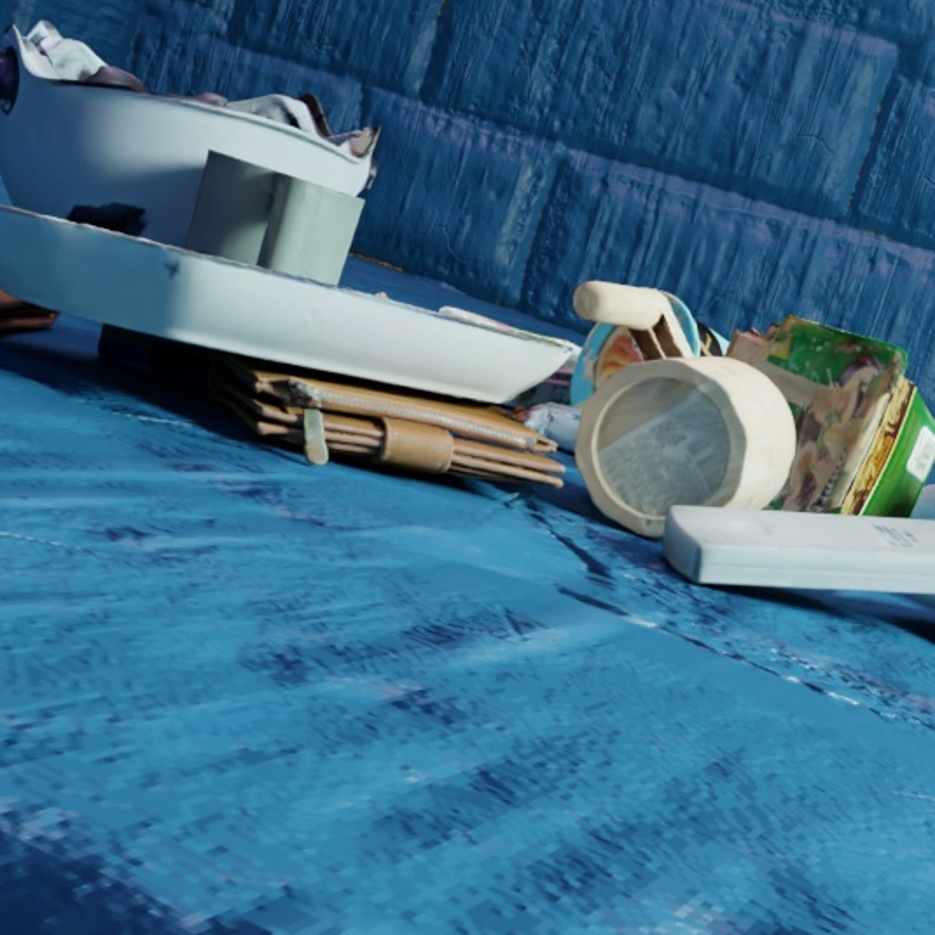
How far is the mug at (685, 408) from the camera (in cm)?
74.3
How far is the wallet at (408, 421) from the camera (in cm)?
67.1
